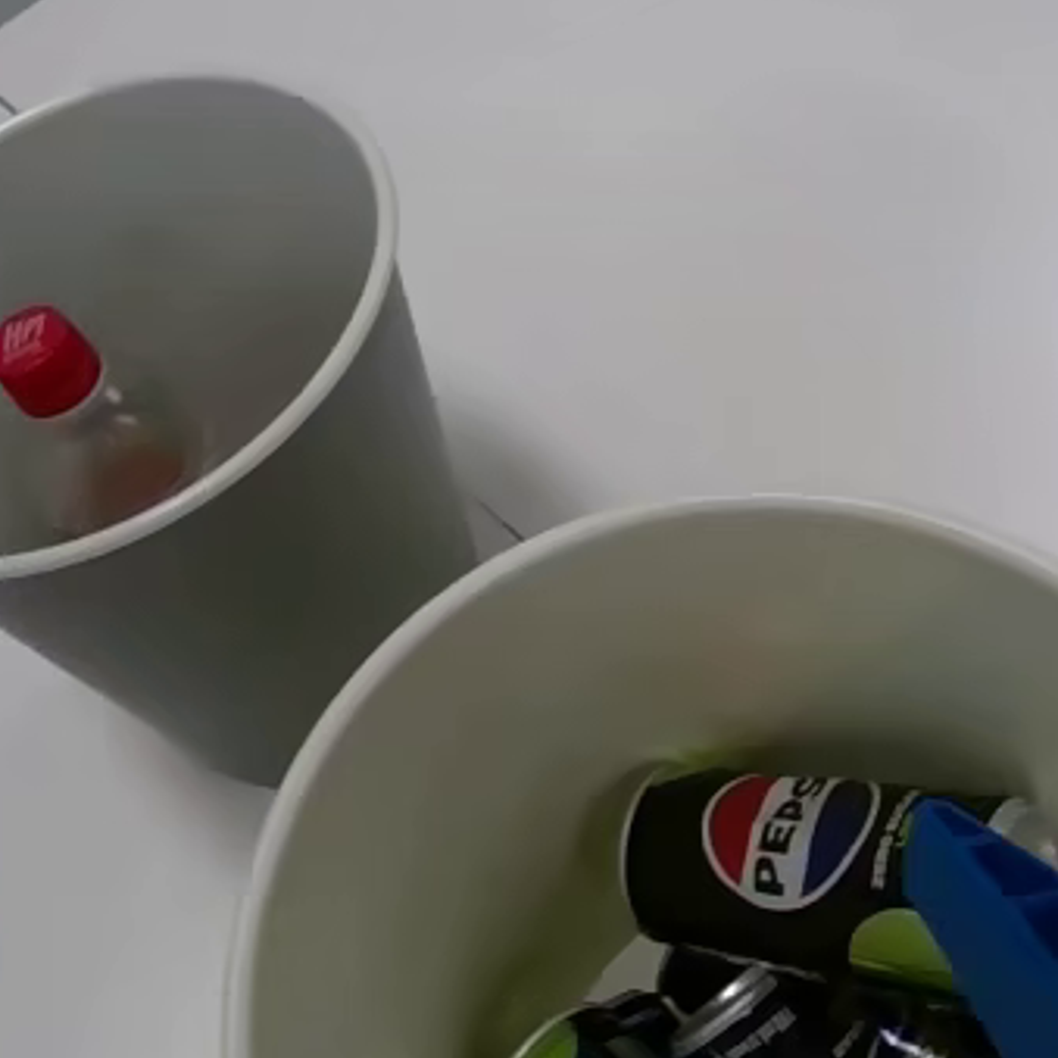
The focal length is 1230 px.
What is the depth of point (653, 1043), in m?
0.339
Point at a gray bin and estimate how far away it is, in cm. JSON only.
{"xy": [279, 544], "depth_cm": 36.3}
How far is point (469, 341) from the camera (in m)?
0.630
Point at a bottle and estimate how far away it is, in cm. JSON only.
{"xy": [76, 419], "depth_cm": 41.5}
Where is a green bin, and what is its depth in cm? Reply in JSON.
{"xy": [344, 965], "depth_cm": 28.5}
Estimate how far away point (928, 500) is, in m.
0.514
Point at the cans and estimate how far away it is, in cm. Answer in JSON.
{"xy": [781, 847], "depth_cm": 31.6}
